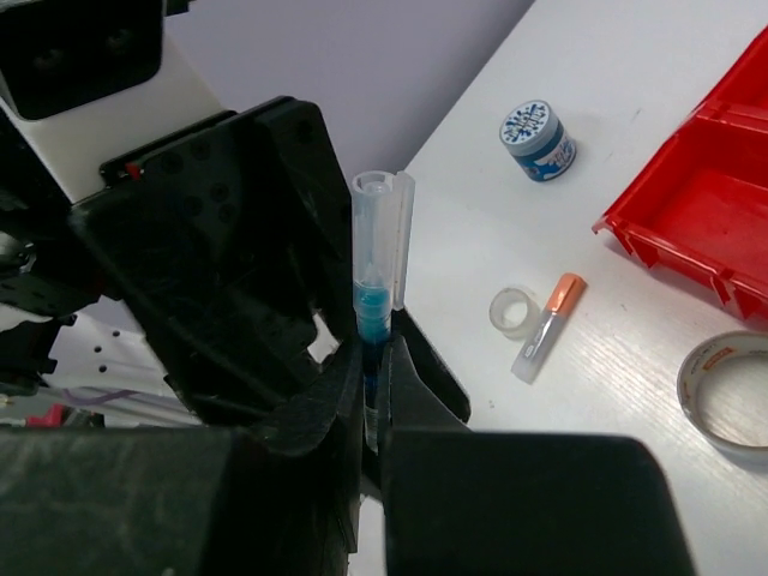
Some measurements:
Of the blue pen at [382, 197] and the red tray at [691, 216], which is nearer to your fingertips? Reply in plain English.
It would be the blue pen.
